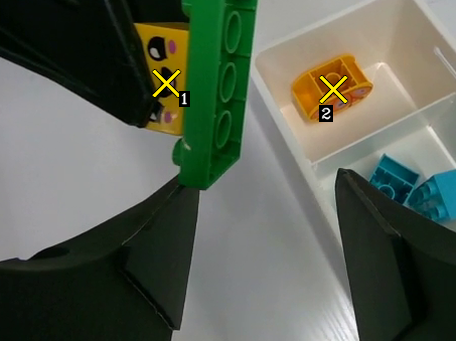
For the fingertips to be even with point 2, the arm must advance 154mm.
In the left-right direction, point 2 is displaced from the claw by 53mm to the right.
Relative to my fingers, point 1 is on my left.
